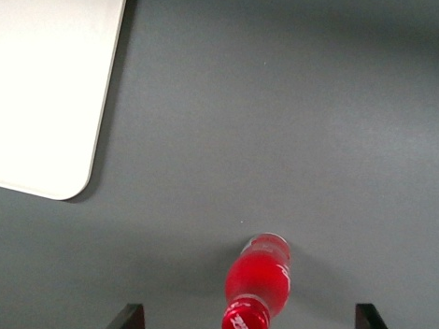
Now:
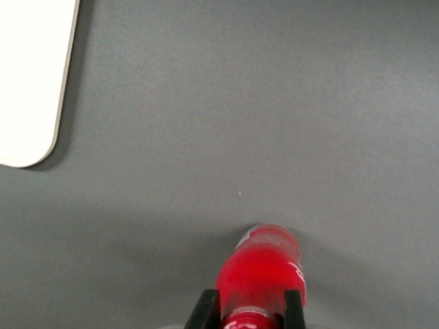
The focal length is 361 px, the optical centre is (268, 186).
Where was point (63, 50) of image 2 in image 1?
[98, 103]
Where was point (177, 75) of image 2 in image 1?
[191, 125]
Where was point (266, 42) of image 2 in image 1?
[264, 99]
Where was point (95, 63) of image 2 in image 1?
[123, 114]
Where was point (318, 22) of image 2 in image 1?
[306, 84]
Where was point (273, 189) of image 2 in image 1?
[269, 218]
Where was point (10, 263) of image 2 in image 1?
[48, 279]
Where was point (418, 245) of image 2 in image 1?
[389, 265]
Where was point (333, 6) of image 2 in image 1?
[318, 70]
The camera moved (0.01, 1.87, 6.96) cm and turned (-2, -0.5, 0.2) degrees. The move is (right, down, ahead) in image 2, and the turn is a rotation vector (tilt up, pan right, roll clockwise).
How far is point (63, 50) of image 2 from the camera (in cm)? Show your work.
In image 1: (98, 103)
Lens distortion: small
Corrected for the turn = (98, 103) rotated by (2, 0.5, -0.2) degrees = (100, 91)
Shift in y = 91 − 50 = 41 px
Pixels from centre = 91 − 186 = -95 px
Depth = (focal length × move down − pixels from centre × move ahead) / shift = (361 × 1.87 − (-95) × 6.96) / 41 = (675.07 − (-661.2)) / 41 = 1336.27 / 41 = 32.6 cm
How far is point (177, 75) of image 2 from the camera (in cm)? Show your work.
In image 1: (191, 125)
Lens distortion: small
Corrected for the turn = (191, 125) rotated by (2, 0.5, -0.2) degrees = (194, 112)
Shift in y = 112 − 75 = 37 px
Pixels from centre = 112 − 186 = -74 px
Depth = (focal length × move down − pixels from centre × move ahead) / shift = (361 × 1.87 − (-74) × 6.96) / 37 = (675.07 − (-515.04)) / 37 = 1190.11 / 37 = 32.2 cm
